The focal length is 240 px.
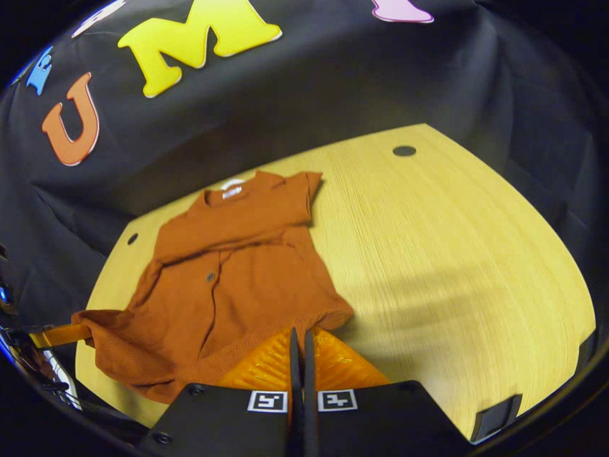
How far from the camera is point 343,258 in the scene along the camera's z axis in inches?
12.30

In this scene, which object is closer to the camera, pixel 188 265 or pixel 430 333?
pixel 430 333

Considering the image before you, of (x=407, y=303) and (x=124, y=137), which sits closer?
(x=407, y=303)

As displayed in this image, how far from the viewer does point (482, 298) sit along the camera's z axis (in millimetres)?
198

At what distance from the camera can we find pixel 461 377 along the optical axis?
0.469 feet

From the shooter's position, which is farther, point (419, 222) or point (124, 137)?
point (124, 137)

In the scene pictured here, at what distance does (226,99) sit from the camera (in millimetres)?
435

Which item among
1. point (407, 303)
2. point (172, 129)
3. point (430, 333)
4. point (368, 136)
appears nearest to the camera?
point (430, 333)

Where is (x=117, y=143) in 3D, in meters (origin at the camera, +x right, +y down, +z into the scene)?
(-0.527, -0.274, 0.442)

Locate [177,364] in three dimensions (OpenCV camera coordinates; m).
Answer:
(-0.179, 0.218, 0.235)

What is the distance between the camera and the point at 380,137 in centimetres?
56.2

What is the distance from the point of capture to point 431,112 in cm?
50.8

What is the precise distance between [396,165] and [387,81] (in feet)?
0.883

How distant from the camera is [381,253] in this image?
0.298 m

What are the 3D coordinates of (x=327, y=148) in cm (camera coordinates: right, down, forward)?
(6.3, -24.6, 58.9)

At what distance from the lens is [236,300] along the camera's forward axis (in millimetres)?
304

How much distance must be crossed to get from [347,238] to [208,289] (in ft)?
0.768

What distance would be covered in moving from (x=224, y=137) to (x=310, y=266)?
44.0 centimetres

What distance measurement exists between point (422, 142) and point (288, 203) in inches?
15.38

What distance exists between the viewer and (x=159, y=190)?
0.614 metres

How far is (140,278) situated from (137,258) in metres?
0.176

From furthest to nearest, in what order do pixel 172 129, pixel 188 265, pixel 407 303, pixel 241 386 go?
pixel 172 129
pixel 188 265
pixel 407 303
pixel 241 386

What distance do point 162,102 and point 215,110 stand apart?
0.489ft
